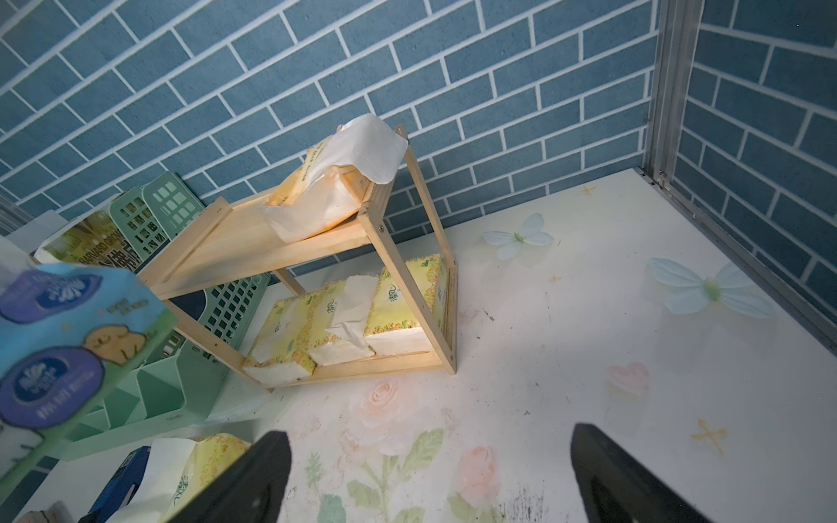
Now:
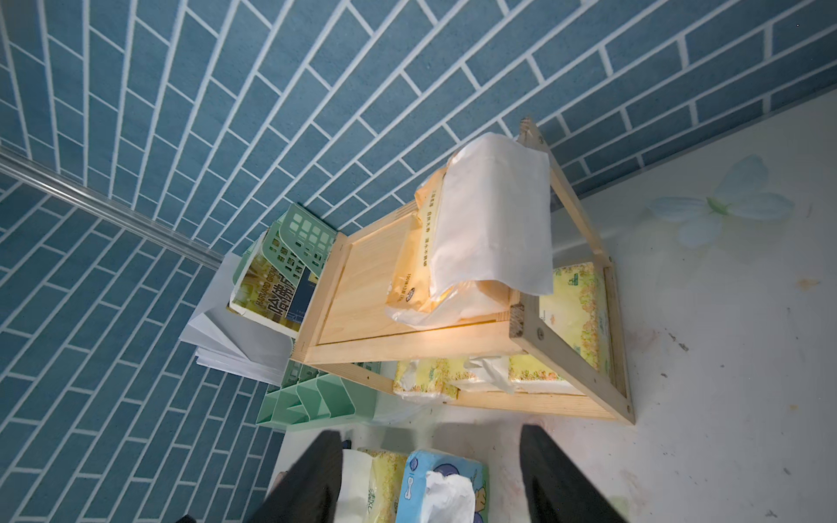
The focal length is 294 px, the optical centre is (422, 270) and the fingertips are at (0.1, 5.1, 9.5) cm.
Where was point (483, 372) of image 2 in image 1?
[341, 331]
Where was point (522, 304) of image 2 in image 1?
[371, 200]
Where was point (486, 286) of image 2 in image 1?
[347, 181]
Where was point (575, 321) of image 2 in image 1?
[421, 288]
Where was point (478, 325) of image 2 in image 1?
[337, 228]
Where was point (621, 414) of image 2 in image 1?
[447, 360]
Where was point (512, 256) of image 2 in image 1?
[368, 162]
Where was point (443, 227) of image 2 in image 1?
[323, 155]
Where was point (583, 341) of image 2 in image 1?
[424, 300]
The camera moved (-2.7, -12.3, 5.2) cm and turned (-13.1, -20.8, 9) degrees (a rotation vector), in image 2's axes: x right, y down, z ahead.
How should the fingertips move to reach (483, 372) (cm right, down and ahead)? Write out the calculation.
Match in image 1: (341, 331)
Lens distortion: small
Without the rotation = (341, 331) rotated by (13.1, 20.8, -9) degrees = (455, 265)
Disparity in y = 265 - 372 = -107 px
Pixels from centre = 265 - 270 = -5 px
Depth = (focal length × move down - pixels from centre × move ahead) / disparity = (294 × (-12.3) - (-5) × 5.2) / (-107) = (-3616.2 - (-26)) / (-107) = -3590.2 / (-107) = 33.6 cm
Right of the camera ≈ 6.9 cm
Down from the camera ≈ 10.8 cm
Offset = (right, down, depth) - fingertips = (6.9, 10.8, 33.6) - (0.1, 5.1, 9.5) = (6.8, 5.7, 24.1) cm
Between the fingers? no
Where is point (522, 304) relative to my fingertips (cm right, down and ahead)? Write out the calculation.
Match in image 1: (371, 200)
Lens distortion: small
Without the rotation = (371, 200) rotated by (13.1, 20.8, -9) degrees = (462, 125)
Disparity in y = 125 - 304 = -179 px
Pixels from centre = 125 - 270 = -145 px
Depth = (focal length × move down - pixels from centre × move ahead) / disparity = (294 × (-12.3) - (-145) × 5.2) / (-179) = (-3616.2 - (-754)) / (-179) = -2862.2 / (-179) = 16.0 cm
Right of the camera ≈ 5.4 cm
Down from the camera ≈ 1.7 cm
Offset = (right, down, depth) - fingertips = (5.4, 1.7, 16.0) - (0.1, 5.1, 9.5) = (5.3, -3.4, 6.5) cm
Between the fingers? no
